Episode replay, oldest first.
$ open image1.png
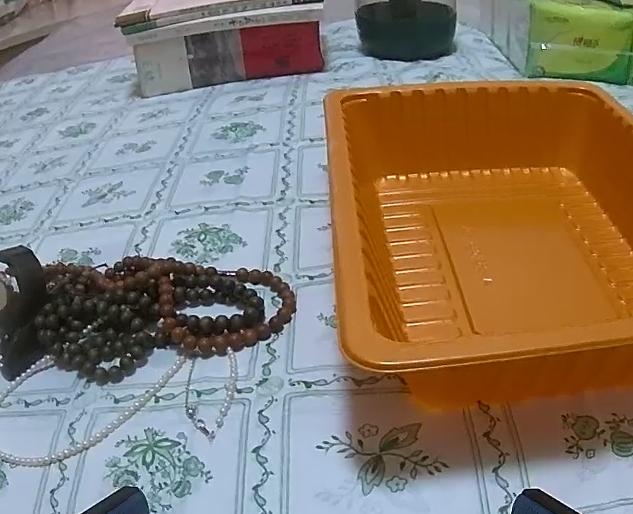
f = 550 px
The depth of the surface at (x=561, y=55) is 21.6 inches.
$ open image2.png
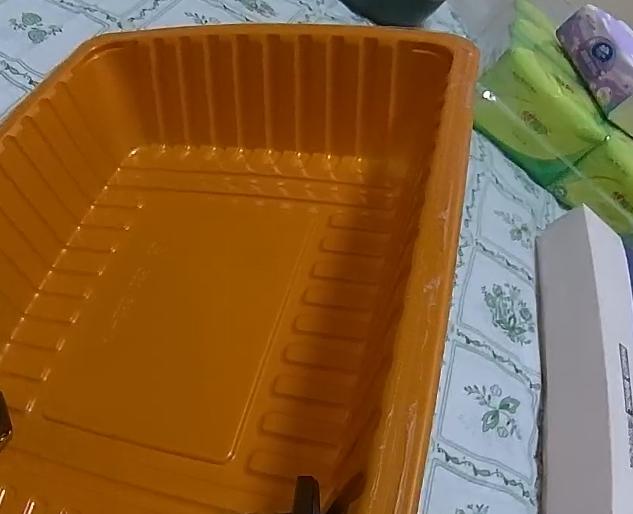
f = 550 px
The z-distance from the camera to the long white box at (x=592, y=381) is 13.2 inches.
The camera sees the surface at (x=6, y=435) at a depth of 7.2 inches.
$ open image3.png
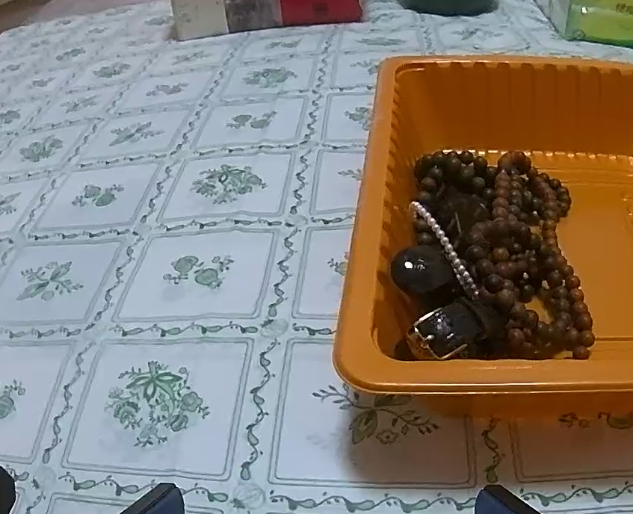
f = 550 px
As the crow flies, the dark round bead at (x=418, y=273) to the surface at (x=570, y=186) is 7.0 inches.
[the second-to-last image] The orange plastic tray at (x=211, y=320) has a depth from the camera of 8.6 inches.
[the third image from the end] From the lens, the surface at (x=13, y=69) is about 34.1 inches away.
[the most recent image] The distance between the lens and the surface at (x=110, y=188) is 15.0 inches.
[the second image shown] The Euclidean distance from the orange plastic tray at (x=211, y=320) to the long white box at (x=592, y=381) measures 10.2 inches.
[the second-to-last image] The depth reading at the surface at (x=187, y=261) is 9.5 inches.
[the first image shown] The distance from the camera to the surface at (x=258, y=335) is 11.1 inches.
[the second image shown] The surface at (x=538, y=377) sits 14.5 inches from the camera.
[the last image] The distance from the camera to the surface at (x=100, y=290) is 11.9 inches.
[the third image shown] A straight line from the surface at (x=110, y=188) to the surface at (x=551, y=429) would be 12.7 inches long.
